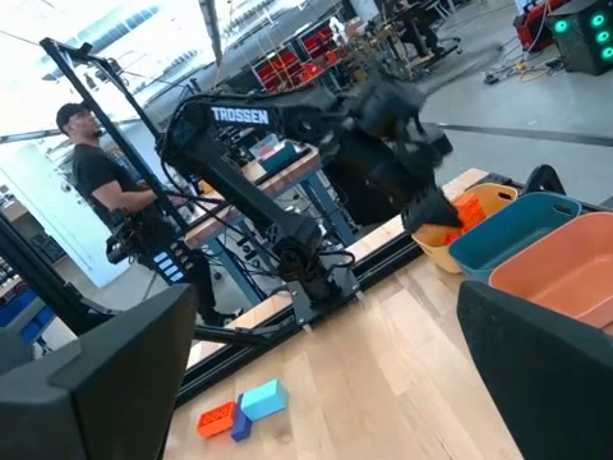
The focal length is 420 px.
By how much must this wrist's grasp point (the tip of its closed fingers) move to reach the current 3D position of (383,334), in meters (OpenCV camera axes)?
(0.105, 0.133, 0.494)

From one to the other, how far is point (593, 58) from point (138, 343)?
3.870 m

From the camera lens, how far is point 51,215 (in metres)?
4.737

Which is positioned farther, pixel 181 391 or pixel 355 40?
pixel 355 40

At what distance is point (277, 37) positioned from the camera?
4898mm

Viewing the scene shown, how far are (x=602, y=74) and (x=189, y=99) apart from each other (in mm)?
3482

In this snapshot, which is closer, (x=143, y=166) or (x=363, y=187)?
(x=143, y=166)

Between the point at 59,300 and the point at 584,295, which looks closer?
the point at 584,295

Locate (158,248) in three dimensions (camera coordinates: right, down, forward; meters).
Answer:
(-0.722, 0.089, 1.995)

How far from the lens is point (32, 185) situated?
15.087 feet

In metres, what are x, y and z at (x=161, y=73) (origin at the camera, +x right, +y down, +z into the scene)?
(-1.675, -1.808, 4.683)

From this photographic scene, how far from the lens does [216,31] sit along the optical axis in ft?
15.337

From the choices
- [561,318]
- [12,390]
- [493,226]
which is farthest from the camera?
[493,226]

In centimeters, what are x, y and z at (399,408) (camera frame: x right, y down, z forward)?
(10.7, 20.5, 47.8)

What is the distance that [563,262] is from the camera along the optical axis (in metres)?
0.491

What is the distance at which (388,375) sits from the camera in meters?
0.528

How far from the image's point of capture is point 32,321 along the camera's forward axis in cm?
368.4

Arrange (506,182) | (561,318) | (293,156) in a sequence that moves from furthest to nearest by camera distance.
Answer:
(293,156) > (506,182) > (561,318)

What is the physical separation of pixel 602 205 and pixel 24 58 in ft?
16.715

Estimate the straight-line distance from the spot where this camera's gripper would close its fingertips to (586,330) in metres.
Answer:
0.055

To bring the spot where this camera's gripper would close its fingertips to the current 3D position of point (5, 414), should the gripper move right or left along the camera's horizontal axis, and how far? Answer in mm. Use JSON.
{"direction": "left", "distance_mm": 40}

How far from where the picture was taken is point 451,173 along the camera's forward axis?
2996 mm

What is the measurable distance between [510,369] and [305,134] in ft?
1.669

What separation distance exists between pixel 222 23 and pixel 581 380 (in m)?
5.307

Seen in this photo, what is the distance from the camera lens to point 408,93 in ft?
1.688

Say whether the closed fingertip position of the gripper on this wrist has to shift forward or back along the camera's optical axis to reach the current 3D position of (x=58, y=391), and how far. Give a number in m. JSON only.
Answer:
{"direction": "back", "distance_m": 0.056}

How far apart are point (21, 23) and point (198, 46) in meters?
1.769
